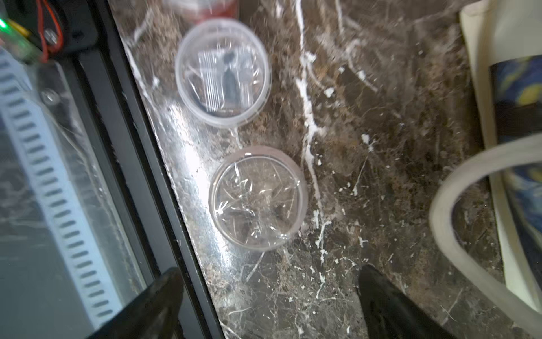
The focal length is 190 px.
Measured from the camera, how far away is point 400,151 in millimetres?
216

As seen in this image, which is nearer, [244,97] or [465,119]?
[244,97]

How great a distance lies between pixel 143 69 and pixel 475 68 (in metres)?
0.361

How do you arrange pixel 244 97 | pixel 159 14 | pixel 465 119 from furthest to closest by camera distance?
pixel 465 119 → pixel 159 14 → pixel 244 97

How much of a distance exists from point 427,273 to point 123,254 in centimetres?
35.4

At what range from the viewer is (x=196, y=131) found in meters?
0.200

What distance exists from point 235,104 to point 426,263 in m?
0.281

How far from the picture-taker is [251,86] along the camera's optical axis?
14.0 cm

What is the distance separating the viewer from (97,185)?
194 millimetres

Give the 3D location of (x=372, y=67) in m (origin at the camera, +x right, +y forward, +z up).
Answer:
(0.111, 0.205, 0.102)

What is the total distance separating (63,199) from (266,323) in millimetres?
253

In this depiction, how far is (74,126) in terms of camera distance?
18.8cm

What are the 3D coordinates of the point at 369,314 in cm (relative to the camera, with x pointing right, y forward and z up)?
(4.5, 8.4, -6.1)

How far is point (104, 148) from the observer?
193 mm

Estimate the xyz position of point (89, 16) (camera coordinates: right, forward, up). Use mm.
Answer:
(-166, 174, 130)

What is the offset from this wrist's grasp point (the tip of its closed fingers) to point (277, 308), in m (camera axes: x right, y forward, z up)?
(0.009, 0.129, -0.104)

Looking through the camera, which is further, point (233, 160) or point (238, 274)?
point (238, 274)

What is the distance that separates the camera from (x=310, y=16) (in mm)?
196

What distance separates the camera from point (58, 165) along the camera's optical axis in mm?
190

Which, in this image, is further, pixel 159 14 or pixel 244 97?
pixel 159 14

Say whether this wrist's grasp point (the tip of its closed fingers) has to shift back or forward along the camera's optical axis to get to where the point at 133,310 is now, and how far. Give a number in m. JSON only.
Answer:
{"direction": "back", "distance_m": 0.030}

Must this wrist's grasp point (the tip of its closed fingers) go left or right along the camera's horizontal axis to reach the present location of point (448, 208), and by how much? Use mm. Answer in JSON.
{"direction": "right", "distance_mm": 129}

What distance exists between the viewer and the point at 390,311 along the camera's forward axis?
0.070 metres

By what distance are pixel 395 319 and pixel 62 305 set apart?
0.313 meters

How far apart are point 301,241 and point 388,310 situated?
150mm

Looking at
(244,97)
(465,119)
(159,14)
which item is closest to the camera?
(244,97)

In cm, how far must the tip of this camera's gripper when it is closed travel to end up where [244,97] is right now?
11.1
